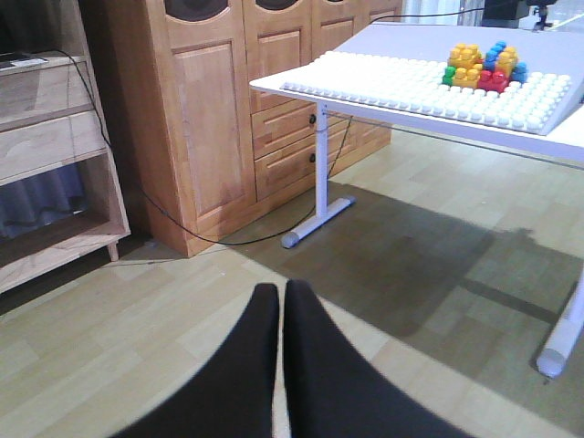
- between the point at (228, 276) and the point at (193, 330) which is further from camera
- the point at (228, 276)
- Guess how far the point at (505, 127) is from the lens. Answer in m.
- about 1.03 m
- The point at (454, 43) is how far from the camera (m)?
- about 1.37 m
